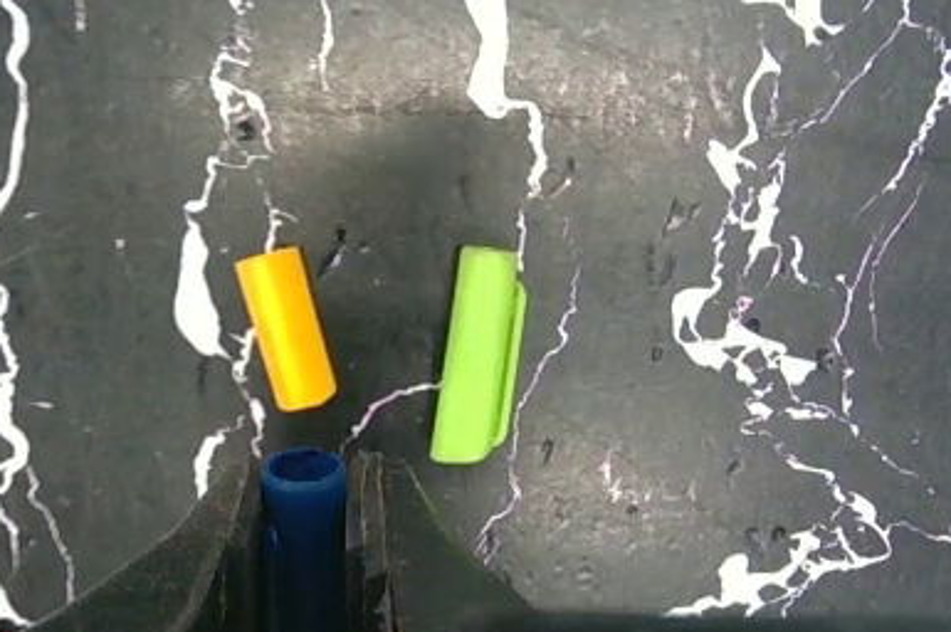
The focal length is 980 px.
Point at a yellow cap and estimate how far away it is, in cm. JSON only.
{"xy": [275, 285], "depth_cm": 18.5}
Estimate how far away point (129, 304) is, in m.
0.196
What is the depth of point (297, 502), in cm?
12.8
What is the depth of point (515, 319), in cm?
18.8
